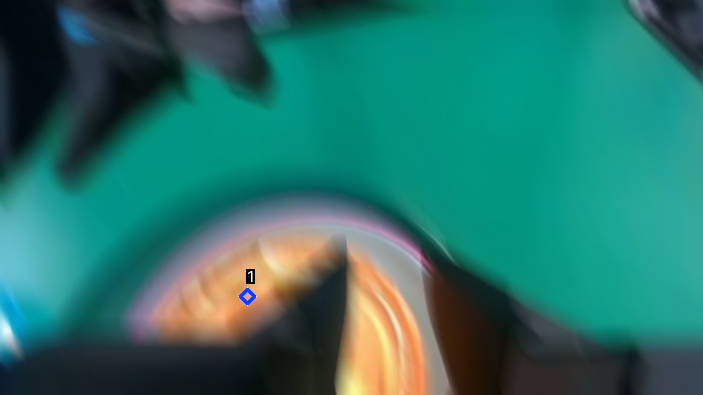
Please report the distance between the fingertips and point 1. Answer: 0.133 m
